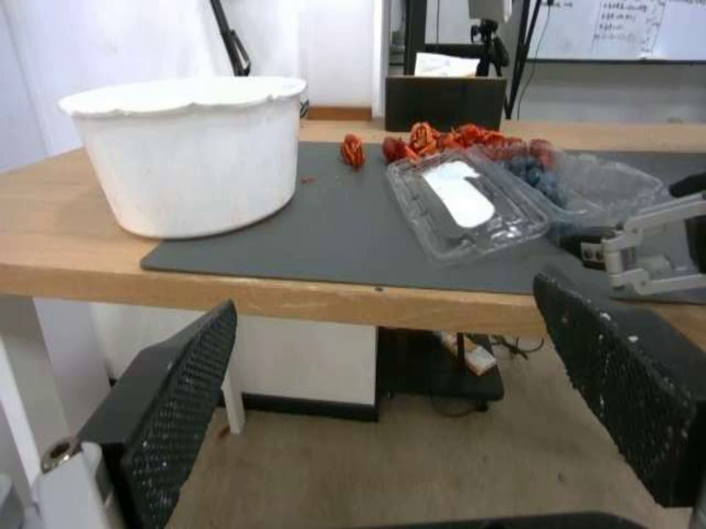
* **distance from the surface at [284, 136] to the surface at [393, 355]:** 41.5in
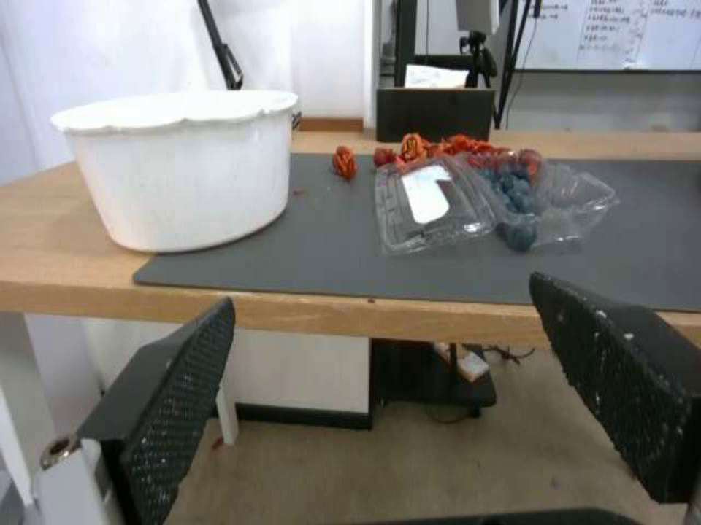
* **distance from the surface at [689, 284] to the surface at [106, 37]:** 44.0in
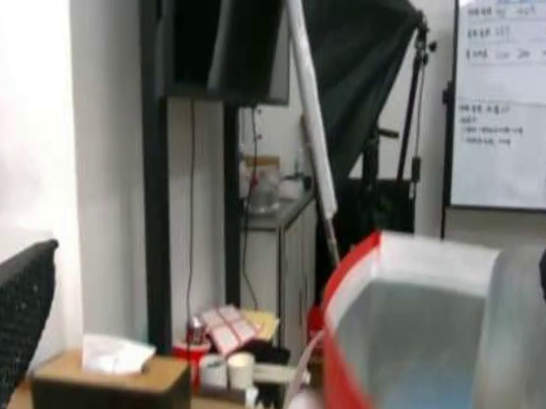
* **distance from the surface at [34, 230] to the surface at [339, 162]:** 30.1in
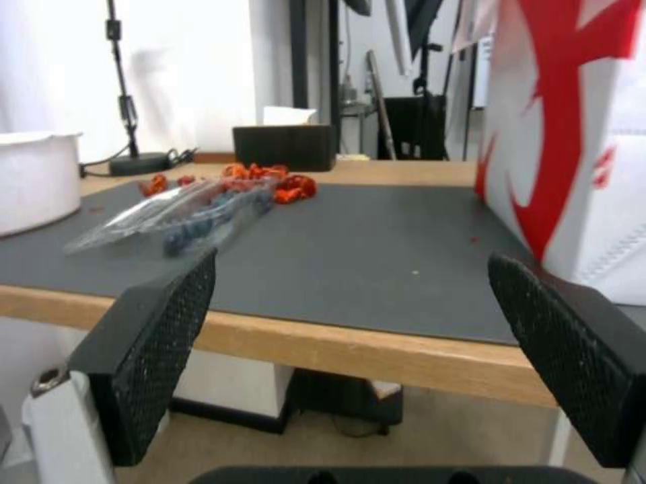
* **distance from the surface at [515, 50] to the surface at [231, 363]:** 43.5in
